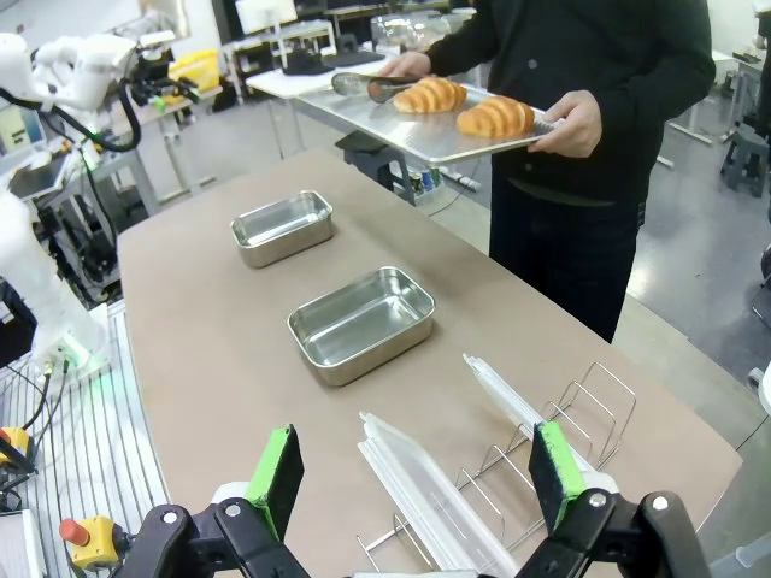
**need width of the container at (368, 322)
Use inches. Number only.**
7.6

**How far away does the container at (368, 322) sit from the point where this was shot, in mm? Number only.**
647

